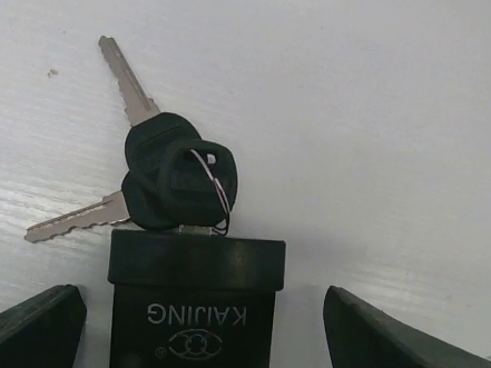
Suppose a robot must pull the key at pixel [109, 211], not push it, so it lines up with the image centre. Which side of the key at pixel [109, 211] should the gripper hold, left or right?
Right.

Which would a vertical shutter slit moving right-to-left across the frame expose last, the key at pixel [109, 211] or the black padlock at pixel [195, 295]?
The key.

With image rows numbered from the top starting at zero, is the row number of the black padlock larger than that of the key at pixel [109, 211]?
Yes.

